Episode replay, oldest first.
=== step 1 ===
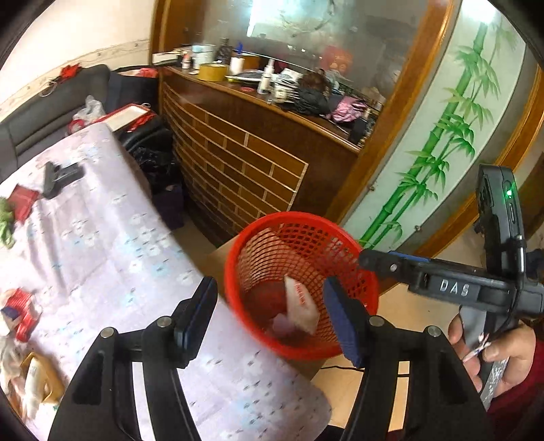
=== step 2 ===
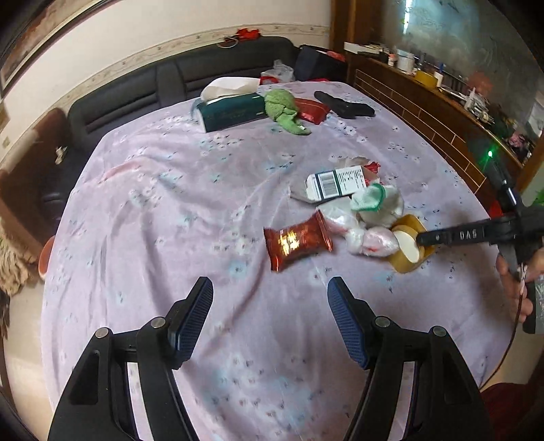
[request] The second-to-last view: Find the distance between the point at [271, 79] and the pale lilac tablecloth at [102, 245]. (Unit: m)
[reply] roughly 0.569 m
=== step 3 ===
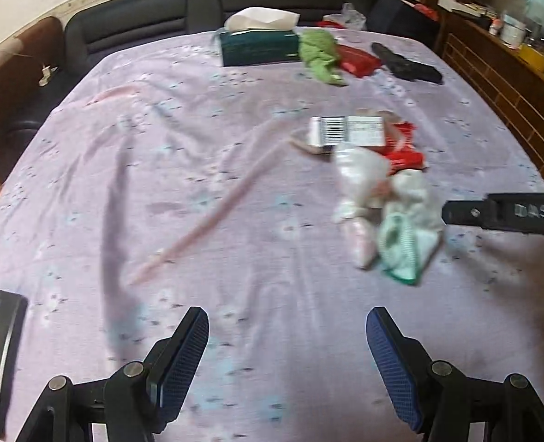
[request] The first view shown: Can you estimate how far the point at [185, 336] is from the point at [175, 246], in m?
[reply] Just about 0.236 m.
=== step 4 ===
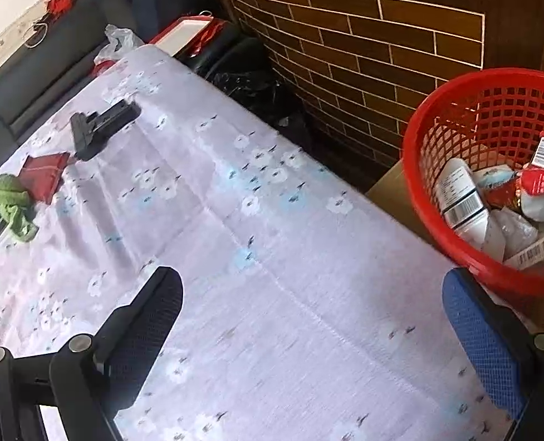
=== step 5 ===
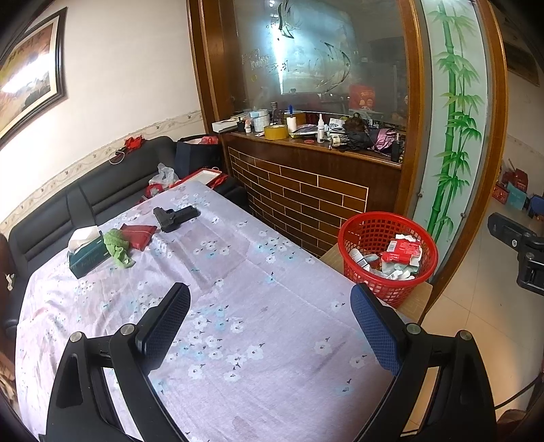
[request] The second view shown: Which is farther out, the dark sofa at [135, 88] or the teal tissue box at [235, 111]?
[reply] That's the dark sofa.
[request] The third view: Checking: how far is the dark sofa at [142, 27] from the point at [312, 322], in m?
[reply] It comes to 1.642 m.
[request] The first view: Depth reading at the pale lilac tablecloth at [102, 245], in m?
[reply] 0.239 m, roughly.
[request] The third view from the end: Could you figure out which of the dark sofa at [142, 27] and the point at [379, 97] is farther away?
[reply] The dark sofa at [142, 27] is further.
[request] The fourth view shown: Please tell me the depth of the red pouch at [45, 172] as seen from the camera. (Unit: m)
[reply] About 0.442 m.
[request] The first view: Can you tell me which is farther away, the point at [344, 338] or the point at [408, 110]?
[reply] That's the point at [408, 110].
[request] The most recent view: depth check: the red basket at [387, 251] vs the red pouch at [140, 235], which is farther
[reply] The red pouch is the farther one.
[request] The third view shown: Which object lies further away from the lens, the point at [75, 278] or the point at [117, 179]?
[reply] The point at [117, 179] is the farther one.
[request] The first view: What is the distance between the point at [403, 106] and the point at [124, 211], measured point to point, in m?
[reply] Around 0.534 m.
